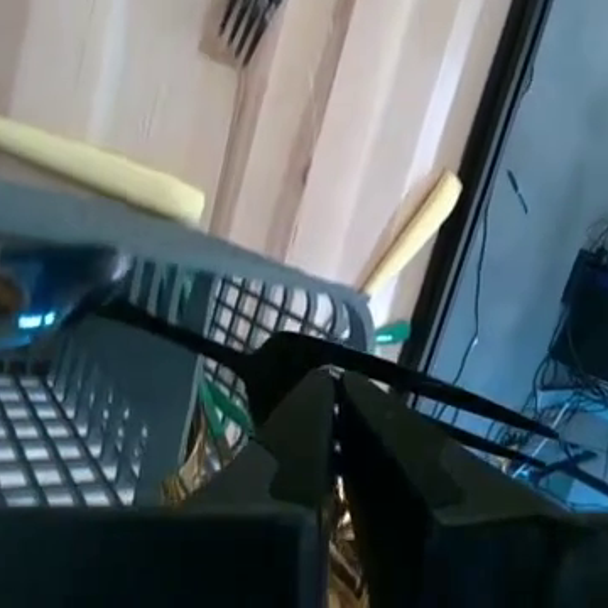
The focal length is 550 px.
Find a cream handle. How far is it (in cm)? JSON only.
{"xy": [110, 174], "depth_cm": 25.4}
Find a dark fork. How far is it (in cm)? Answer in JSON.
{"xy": [245, 36], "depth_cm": 27.3}
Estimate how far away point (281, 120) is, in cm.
30.2
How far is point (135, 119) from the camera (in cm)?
25.3
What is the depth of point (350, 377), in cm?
10.1
